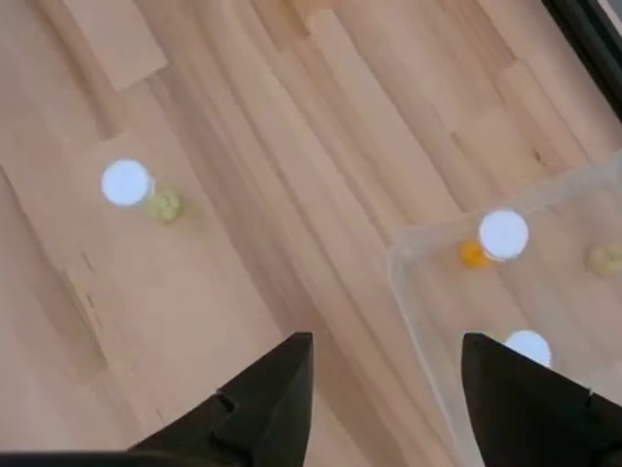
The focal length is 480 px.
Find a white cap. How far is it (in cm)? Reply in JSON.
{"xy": [504, 229], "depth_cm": 26.1}
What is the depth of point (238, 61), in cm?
33.6
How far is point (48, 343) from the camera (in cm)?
31.7
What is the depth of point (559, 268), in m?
0.33
